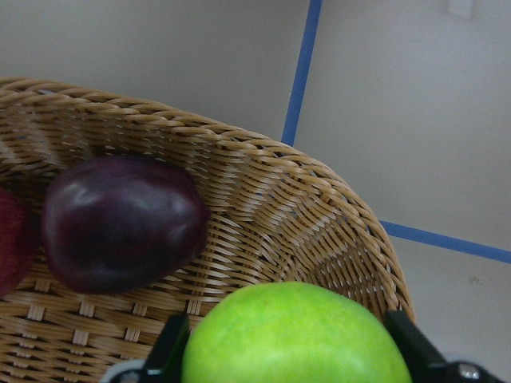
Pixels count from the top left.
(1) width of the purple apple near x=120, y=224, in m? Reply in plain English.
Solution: The estimated width of the purple apple near x=120, y=224 is 0.092 metres.
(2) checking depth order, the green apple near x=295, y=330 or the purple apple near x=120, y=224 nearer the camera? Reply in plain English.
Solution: Measured from the camera, the closer of the green apple near x=295, y=330 and the purple apple near x=120, y=224 is the green apple.
